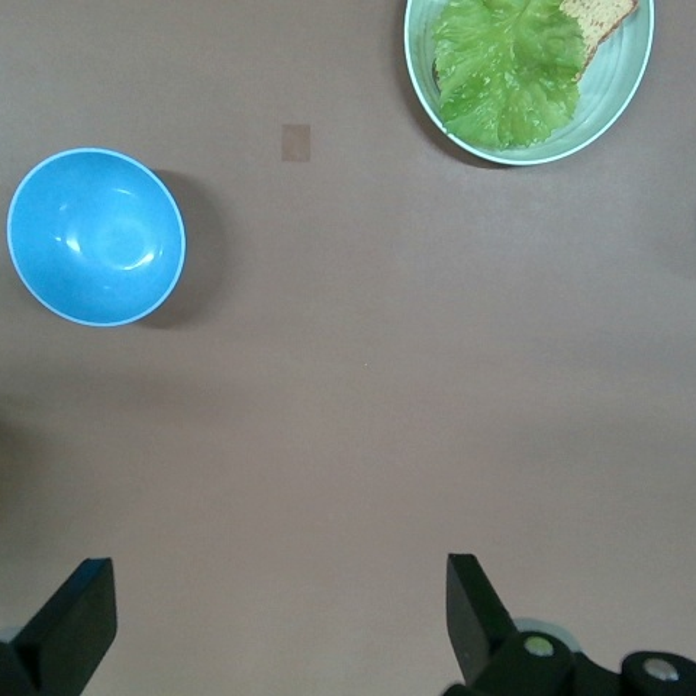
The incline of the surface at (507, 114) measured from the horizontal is 3 degrees.
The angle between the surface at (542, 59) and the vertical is 55 degrees.
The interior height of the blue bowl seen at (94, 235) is 4.6 cm.
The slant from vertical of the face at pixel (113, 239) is 89 degrees.
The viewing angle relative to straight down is 14 degrees.
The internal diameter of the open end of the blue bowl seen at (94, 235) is 12.4 cm.
